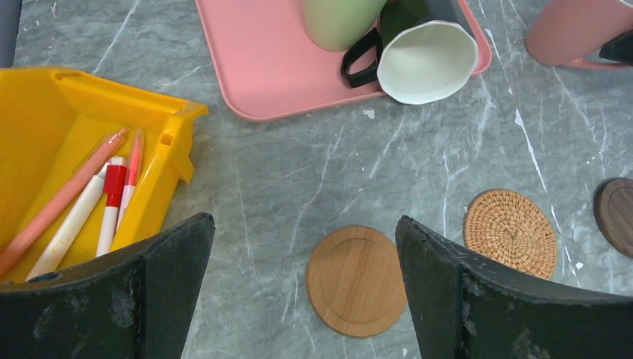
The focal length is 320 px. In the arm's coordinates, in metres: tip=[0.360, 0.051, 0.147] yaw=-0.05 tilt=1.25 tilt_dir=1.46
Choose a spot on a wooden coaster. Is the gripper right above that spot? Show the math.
Wooden coaster: at (354, 284)
Spot straight below the gripper: (284, 256)
Error right in the picture: about 0.059 m
Error up in the picture: about -0.022 m
Picture right, in the arm's axes = (cos(yaw), sin(yaw)) = (cos(-0.05), sin(-0.05)) = (0.999, -0.050)
Picture up, in the arm's axes = (-sin(yaw), cos(yaw)) = (0.050, 0.999)
Move = error right * picture right + error up * picture up = 0.059 * (0.999, -0.050) + (-0.022) * (0.050, 0.999) = (0.058, -0.025) m
Target = tip + move = (0.360, 0.051) + (0.058, -0.025) = (0.418, 0.026) m
Distance to move = sqrt(0.058^2 + (-0.025)^2) = 0.063 m
Lined up (within 0.02 m)? 0.063 >= 0.02, so no
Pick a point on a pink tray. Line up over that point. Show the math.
Pink tray: at (280, 80)
Spot straight below the gripper: (284, 256)
Error right in the picture: about -0.012 m
Error up in the picture: about 0.171 m
Picture right, in the arm's axes = (cos(yaw), sin(yaw)) = (cos(-0.05), sin(-0.05)) = (0.999, -0.050)
Picture up, in the arm's axes = (-sin(yaw), cos(yaw)) = (0.050, 0.999)
Move = error right * picture right + error up * picture up = -0.012 * (0.999, -0.050) + 0.171 * (0.050, 0.999) = (-0.003, 0.171) m
Target = tip + move = (0.360, 0.051) + (-0.003, 0.171) = (0.357, 0.222) m
Distance to move = sqrt((-0.003)^2 + 0.171^2) = 0.171 m
Lined up already (within 0.02 m)? 0.171 >= 0.02, so no
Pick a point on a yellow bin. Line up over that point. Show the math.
Yellow bin: at (64, 106)
Spot straight below the gripper: (284, 256)
Error right in the picture: about -0.185 m
Error up in the picture: about 0.110 m
Picture right, in the arm's axes = (cos(yaw), sin(yaw)) = (cos(-0.05), sin(-0.05)) = (0.999, -0.050)
Picture up, in the arm's axes = (-sin(yaw), cos(yaw)) = (0.050, 0.999)
Move = error right * picture right + error up * picture up = -0.185 * (0.999, -0.050) + 0.110 * (0.050, 0.999) = (-0.179, 0.119) m
Target = tip + move = (0.360, 0.051) + (-0.179, 0.119) = (0.181, 0.170) m
Distance to move = sqrt((-0.179)^2 + 0.119^2) = 0.215 m
Lined up already (within 0.02 m)? 0.215 >= 0.02, so no
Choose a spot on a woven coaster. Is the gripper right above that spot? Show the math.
Woven coaster: at (508, 232)
Spot straight below the gripper: (284, 256)
Error right in the picture: about 0.216 m
Error up in the picture: about 0.028 m
Picture right, in the arm's axes = (cos(yaw), sin(yaw)) = (cos(-0.05), sin(-0.05)) = (0.999, -0.050)
Picture up, in the arm's axes = (-sin(yaw), cos(yaw)) = (0.050, 0.999)
Move = error right * picture right + error up * picture up = 0.216 * (0.999, -0.050) + 0.028 * (0.050, 0.999) = (0.217, 0.017) m
Target = tip + move = (0.360, 0.051) + (0.217, 0.017) = (0.577, 0.068) m
Distance to move = sqrt(0.217^2 + 0.017^2) = 0.218 m
Lined up (within 0.02 m)? 0.218 >= 0.02, so no
